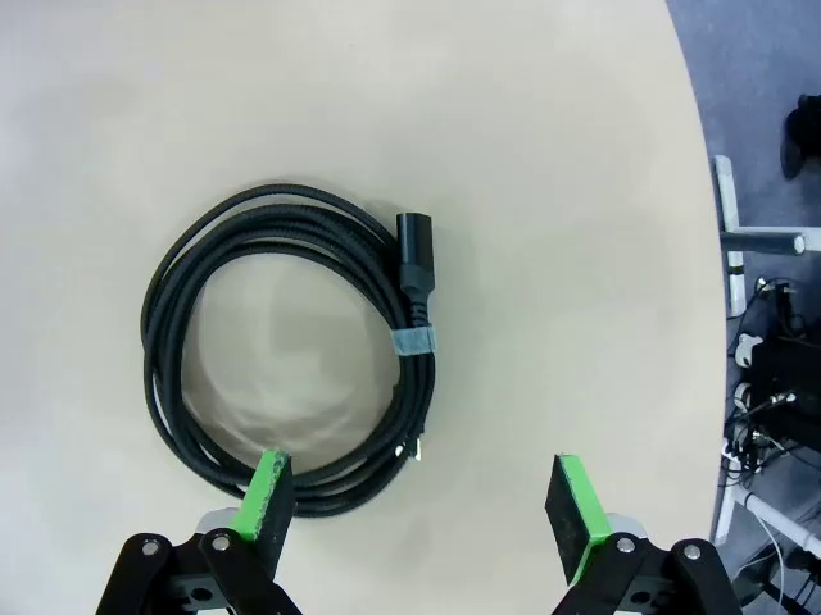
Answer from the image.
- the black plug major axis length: 5 centimetres
